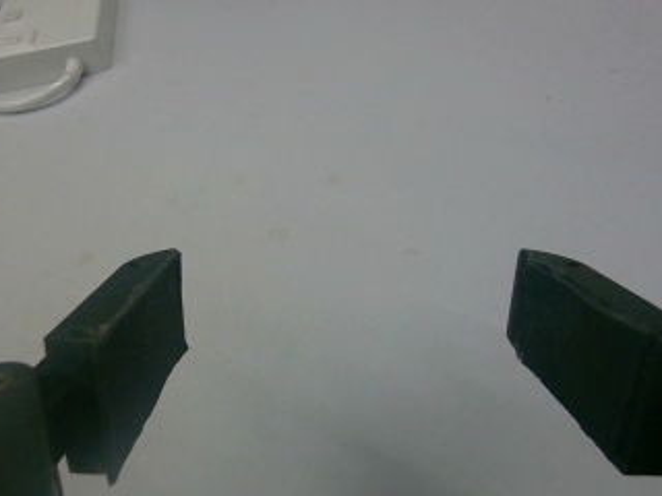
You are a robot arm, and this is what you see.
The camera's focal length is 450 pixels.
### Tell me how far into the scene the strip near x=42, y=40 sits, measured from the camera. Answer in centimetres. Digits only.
31.8

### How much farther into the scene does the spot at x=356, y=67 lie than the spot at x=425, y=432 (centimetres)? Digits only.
16.7

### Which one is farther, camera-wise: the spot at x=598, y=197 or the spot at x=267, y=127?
spot at x=267, y=127

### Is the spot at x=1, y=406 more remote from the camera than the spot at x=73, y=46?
No

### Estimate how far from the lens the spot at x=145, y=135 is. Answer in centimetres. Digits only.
26.6

